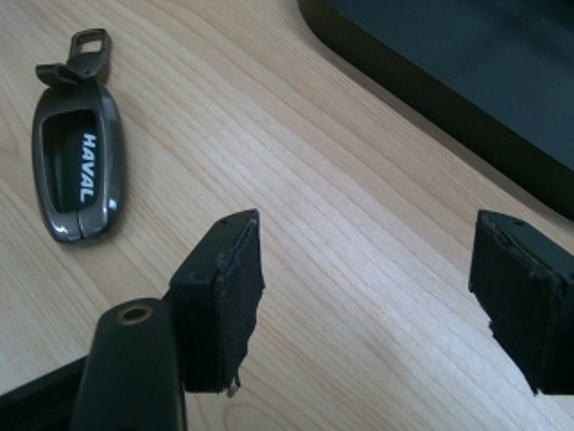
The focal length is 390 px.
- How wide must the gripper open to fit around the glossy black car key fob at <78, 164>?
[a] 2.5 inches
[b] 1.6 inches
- b
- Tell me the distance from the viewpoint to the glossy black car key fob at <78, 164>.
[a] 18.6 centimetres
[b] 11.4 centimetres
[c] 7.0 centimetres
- a
